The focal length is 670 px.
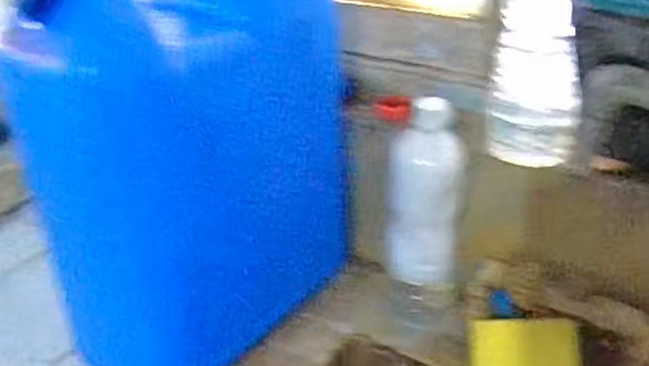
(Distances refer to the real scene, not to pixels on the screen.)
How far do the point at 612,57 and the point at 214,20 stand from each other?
350 mm

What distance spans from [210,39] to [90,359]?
1.151ft

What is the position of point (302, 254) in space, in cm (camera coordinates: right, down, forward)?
(-2.5, 8.1, 75.0)

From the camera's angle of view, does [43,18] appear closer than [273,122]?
Yes

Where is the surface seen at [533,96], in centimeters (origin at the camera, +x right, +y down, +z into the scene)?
(20.3, -8.4, 64.4)

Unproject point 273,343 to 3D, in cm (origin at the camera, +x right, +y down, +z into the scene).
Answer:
(-5.7, 18.0, 74.4)

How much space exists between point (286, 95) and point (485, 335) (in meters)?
0.323

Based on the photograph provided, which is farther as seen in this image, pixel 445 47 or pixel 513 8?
pixel 445 47

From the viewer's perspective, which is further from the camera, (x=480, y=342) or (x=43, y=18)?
(x=480, y=342)

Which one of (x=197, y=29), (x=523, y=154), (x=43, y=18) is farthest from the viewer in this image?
(x=523, y=154)

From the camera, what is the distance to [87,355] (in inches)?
27.12

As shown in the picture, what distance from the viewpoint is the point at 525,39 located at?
63.3 centimetres

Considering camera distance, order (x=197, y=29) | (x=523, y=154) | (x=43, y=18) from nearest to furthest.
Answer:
1. (x=43, y=18)
2. (x=197, y=29)
3. (x=523, y=154)

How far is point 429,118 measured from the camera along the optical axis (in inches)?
25.90

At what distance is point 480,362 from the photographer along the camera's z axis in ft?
2.244

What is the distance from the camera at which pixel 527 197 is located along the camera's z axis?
2.295ft

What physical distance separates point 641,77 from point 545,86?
5.56 inches

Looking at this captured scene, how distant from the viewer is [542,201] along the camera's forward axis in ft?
2.277

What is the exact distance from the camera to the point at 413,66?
2.478ft

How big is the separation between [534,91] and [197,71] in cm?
32.5

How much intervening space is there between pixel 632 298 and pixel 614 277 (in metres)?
0.026

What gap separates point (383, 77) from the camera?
0.777m

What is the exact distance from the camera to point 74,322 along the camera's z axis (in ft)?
2.251
